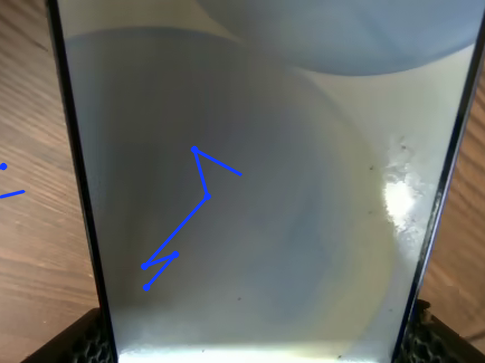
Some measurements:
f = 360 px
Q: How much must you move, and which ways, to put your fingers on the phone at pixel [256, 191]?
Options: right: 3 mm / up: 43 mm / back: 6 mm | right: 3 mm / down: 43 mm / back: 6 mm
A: right: 3 mm / up: 43 mm / back: 6 mm
